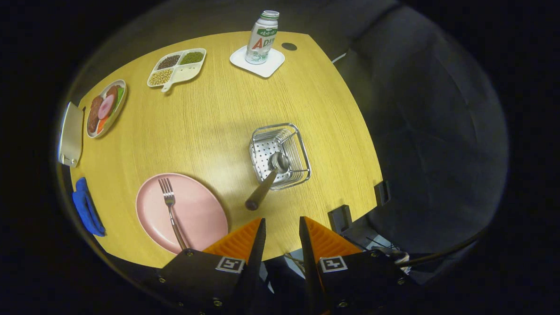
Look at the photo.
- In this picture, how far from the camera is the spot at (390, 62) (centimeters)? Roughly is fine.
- 40 centimeters
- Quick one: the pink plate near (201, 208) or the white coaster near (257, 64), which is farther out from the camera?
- the white coaster
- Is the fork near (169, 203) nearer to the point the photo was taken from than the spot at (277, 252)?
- yep
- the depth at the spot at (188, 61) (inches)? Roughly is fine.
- 12 inches
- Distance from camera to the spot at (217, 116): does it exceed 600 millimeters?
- nope
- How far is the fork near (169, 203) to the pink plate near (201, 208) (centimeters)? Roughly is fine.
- 7 centimeters
